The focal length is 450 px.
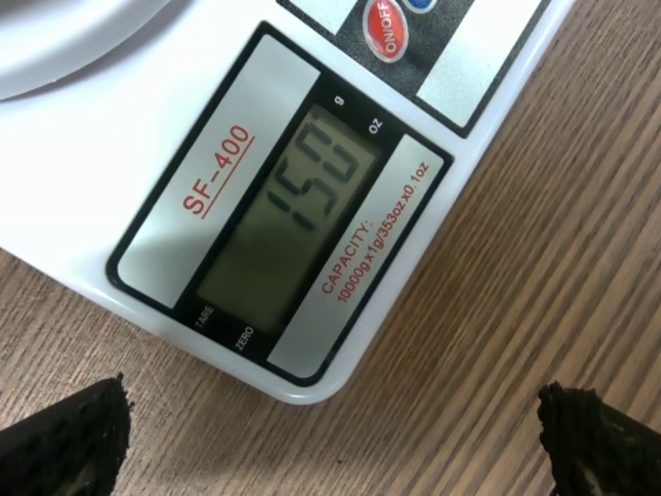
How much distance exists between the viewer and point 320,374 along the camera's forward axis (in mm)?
109

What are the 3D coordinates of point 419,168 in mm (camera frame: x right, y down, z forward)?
(22, -19, 109)

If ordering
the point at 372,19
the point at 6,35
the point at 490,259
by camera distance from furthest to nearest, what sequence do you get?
1. the point at 490,259
2. the point at 372,19
3. the point at 6,35

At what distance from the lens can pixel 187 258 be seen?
0.333 ft

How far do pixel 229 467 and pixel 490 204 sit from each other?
10.5 cm

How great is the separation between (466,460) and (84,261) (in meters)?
0.114

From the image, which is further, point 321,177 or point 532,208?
point 532,208

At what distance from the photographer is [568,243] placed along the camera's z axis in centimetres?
12.9

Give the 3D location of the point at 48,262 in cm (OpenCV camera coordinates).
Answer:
(-6.1, 0.3, 9.8)

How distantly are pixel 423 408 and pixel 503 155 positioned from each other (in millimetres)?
77

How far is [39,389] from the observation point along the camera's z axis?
12.1 centimetres

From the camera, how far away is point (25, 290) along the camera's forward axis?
4.75 inches

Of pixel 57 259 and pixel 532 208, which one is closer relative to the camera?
pixel 57 259

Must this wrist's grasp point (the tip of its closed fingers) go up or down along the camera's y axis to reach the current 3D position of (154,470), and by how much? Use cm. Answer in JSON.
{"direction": "down", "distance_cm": 2.7}

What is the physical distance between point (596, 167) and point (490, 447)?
3.49 inches

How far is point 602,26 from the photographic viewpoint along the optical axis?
0.423 feet

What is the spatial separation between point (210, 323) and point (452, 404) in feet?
0.240

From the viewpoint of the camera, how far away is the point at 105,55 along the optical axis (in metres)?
0.096

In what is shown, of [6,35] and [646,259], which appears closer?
[6,35]

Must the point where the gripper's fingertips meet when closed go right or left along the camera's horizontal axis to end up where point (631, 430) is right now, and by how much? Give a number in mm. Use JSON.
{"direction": "right", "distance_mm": 47}

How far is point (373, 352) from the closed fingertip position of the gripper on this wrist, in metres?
0.033

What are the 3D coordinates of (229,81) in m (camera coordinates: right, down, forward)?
(-0.022, -0.037, 0.100)

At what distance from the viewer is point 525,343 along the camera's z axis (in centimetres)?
12.9

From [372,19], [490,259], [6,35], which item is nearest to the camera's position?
[6,35]

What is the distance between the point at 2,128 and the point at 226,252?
0.053 m

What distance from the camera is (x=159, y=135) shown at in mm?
99

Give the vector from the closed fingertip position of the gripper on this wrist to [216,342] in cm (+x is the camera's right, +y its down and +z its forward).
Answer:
(-2.9, -1.2, 0.9)
